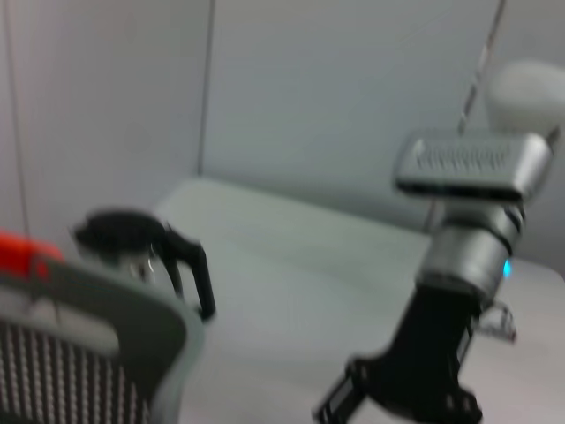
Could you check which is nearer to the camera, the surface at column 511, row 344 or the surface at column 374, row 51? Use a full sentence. Of the surface at column 511, row 344 and the surface at column 374, row 51, the camera is closer to the surface at column 511, row 344.
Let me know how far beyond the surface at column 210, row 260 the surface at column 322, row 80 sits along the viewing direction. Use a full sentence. The distance from the camera to the surface at column 322, row 80 minus the distance to the surface at column 210, row 260 comes out to 10.9 centimetres.
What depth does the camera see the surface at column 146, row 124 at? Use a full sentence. The surface at column 146, row 124 is at a depth of 70.3 centimetres.
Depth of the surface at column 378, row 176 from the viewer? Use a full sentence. The z-distance from the camera to the surface at column 378, row 176 is 85.6 centimetres.
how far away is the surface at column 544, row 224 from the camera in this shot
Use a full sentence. From the lens, the surface at column 544, row 224 is about 82.5 centimetres away.
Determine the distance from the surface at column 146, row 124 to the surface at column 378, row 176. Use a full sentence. Measured in 3D, the distance from the surface at column 146, row 124 to the surface at column 378, row 176 is 36.9 centimetres.
